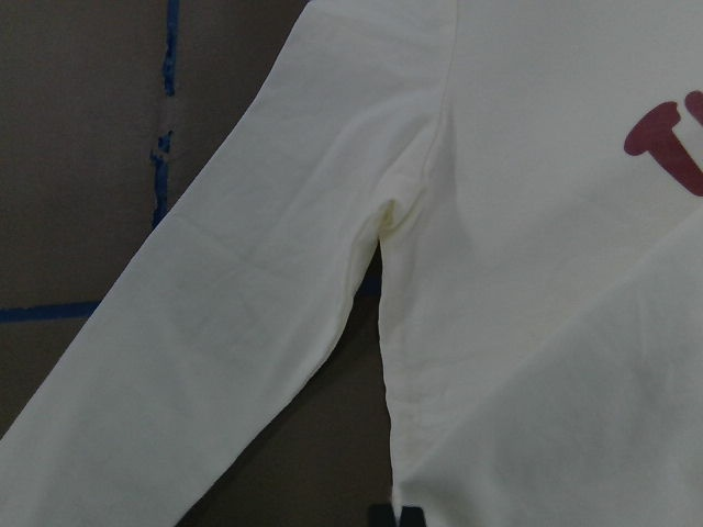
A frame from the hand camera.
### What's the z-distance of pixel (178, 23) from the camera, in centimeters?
~36.4 cm.

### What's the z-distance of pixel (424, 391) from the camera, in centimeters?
~25.3 cm.

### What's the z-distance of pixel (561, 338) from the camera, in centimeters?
~22.4 cm.

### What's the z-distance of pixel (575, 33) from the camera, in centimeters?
~27.4 cm.

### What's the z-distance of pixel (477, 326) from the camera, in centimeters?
~25.3 cm.

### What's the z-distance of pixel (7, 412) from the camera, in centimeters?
~33.4 cm.

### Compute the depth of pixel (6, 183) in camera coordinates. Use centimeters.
~38.1 cm.

